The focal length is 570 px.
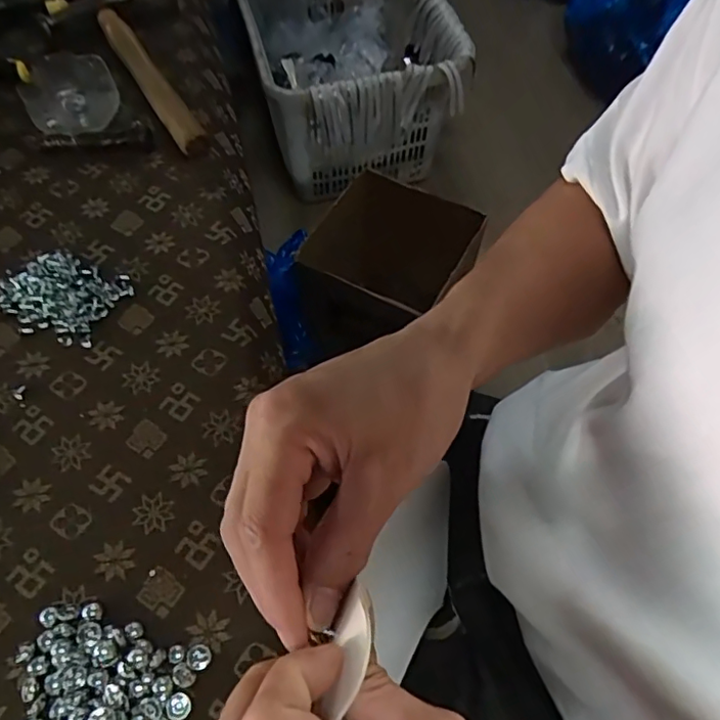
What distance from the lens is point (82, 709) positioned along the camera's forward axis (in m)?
0.26

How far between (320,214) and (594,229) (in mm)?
1202

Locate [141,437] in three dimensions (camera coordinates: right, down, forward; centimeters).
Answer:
(-13.7, 4.8, 35.2)

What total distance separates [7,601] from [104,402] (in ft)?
0.41

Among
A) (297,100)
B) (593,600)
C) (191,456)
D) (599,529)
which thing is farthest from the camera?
(297,100)

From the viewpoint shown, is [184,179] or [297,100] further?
[297,100]

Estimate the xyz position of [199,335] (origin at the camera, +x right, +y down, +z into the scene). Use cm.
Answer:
(-11.0, -1.6, 39.2)

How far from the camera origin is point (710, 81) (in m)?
0.25

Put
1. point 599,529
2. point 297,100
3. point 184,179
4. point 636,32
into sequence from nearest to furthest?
point 599,529, point 184,179, point 297,100, point 636,32

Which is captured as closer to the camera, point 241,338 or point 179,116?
point 241,338

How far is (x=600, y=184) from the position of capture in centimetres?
34.2

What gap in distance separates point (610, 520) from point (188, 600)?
228 mm

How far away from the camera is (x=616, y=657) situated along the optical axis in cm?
25.2

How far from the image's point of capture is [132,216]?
0.44 metres

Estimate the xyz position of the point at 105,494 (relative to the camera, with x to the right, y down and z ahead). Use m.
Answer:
(-0.152, 0.080, 0.333)

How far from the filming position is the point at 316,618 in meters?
0.22

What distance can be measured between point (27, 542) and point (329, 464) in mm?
212

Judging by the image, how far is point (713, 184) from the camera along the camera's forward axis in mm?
239

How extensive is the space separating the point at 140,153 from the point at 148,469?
0.27 meters

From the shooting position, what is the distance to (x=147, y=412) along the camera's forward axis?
0.36 meters

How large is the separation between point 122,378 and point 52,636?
6.18 inches

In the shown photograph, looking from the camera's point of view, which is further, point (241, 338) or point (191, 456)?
point (241, 338)

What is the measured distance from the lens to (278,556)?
0.674 feet
